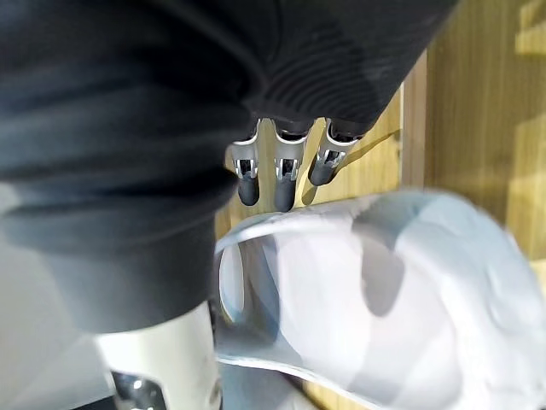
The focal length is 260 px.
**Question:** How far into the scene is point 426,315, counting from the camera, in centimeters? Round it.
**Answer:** 8 cm

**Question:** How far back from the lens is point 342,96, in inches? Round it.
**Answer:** 3 in

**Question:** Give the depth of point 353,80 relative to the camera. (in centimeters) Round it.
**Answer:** 6 cm

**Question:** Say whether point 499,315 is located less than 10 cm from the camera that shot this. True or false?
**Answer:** True

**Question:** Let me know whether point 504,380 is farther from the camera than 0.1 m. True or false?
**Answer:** False

